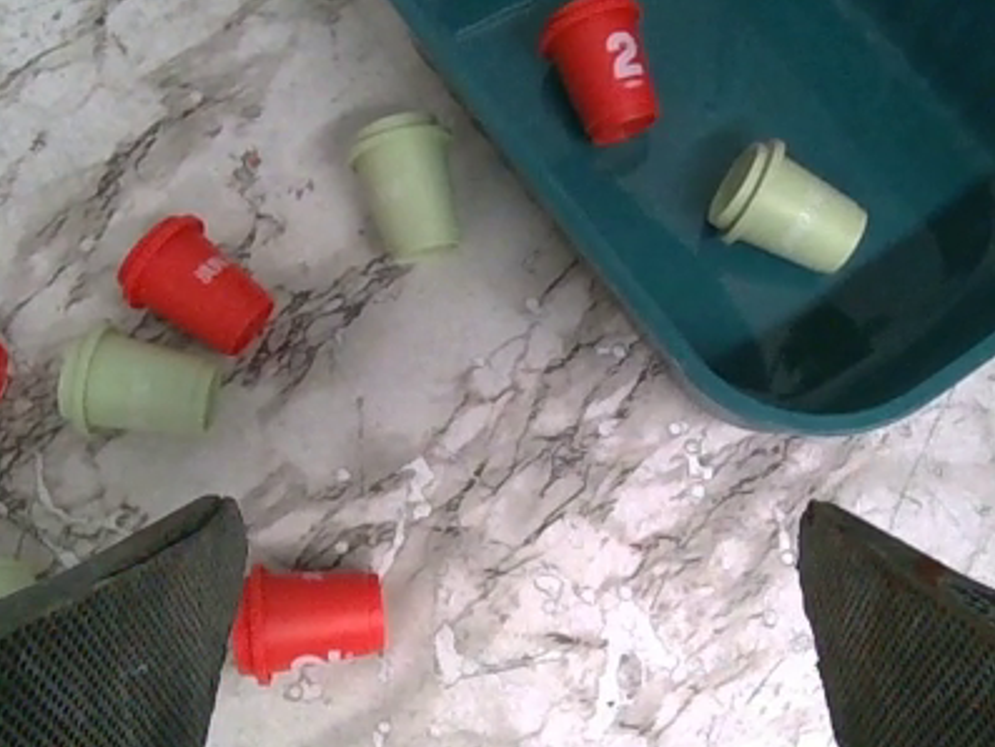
<question>Distance the end effector must still advance to draw even with the dark teal storage basket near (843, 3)? [mm] Use a full sentence.</question>
<answer>To be level with the dark teal storage basket, the gripper must still advance 257 mm.</answer>
<question>Would you say the dark teal storage basket is left or right of the gripper? Use a full sentence.</question>
<answer>To bring the tool in line with the dark teal storage basket, nudge it right.</answer>
